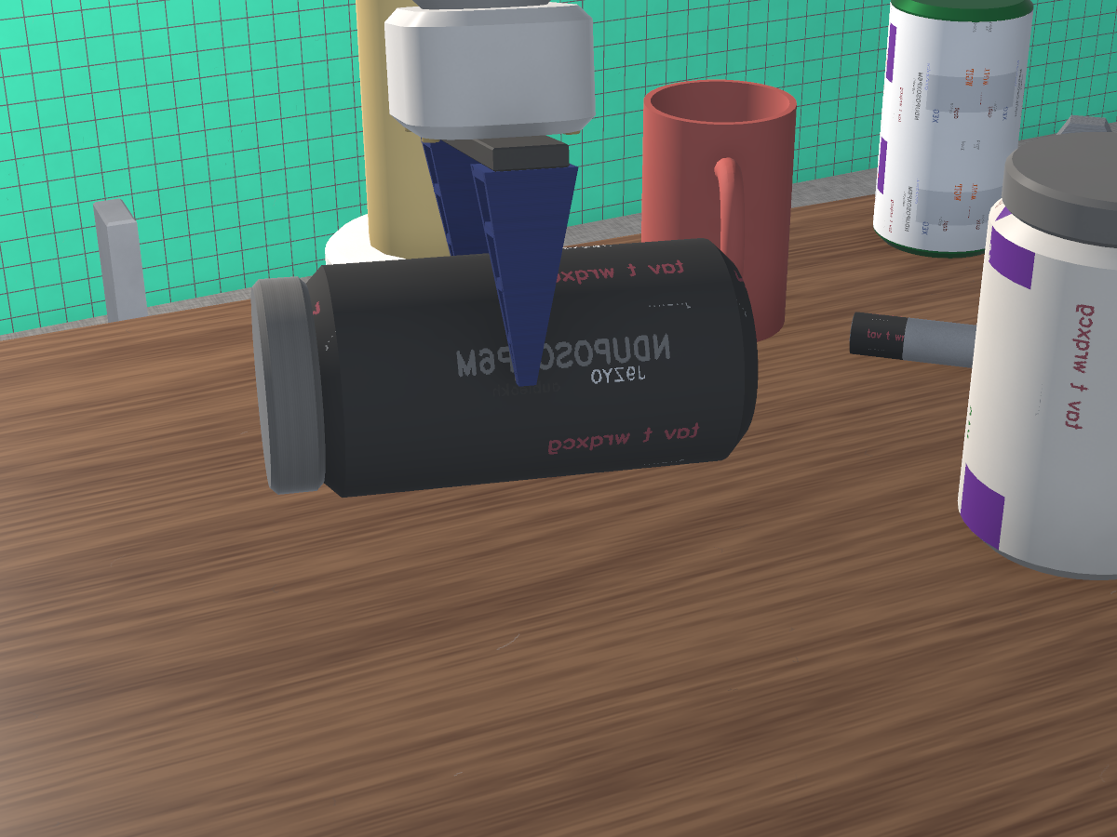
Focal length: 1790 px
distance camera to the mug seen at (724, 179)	724 mm
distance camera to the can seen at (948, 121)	838 mm
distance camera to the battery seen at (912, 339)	757 mm
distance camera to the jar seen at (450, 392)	489 mm
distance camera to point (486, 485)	672 mm
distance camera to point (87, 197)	2856 mm
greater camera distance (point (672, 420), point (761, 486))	point (761, 486)
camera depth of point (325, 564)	622 mm
